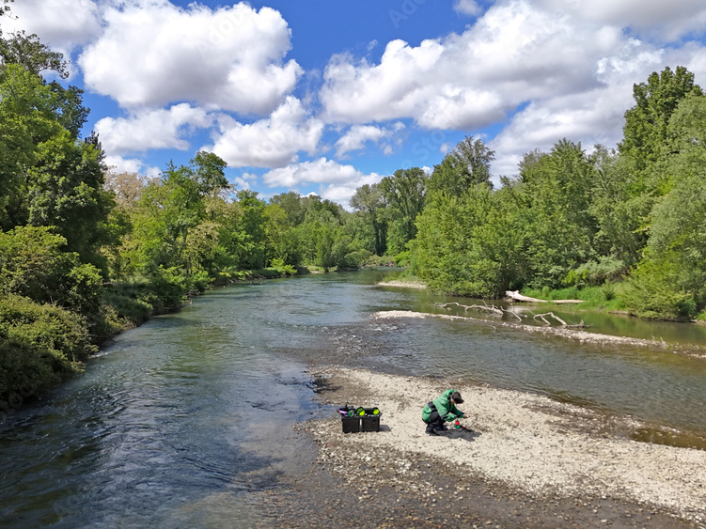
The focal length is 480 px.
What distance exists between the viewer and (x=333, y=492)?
1035 cm

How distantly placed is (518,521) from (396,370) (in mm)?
12049

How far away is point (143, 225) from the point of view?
50.3m

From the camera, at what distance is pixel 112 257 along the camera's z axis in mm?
37623

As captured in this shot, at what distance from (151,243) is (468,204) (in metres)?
36.6

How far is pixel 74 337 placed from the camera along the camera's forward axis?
21593mm

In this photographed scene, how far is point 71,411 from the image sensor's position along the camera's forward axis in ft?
49.5

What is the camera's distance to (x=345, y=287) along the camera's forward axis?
65.2 meters

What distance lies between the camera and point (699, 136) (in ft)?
115

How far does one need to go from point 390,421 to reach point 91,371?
13270mm

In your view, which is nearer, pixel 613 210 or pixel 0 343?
pixel 0 343

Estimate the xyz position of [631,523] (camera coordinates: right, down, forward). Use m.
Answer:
(5.26, 4.91, 9.11)

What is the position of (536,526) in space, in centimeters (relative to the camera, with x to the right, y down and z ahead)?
(343, 491, 899)

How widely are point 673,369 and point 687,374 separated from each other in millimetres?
798

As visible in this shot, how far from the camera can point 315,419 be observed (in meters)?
15.0

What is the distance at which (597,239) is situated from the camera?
46.2 metres

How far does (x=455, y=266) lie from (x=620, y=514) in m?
44.6

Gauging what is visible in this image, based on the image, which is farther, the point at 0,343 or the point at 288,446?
the point at 0,343

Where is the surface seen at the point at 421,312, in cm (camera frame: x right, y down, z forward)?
(572, 400, 3990)

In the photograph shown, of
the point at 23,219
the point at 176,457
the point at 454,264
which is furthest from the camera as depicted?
the point at 454,264

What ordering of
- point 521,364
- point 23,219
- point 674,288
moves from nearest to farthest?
point 521,364
point 23,219
point 674,288

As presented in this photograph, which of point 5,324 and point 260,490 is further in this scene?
point 5,324

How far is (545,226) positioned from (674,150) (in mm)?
14340
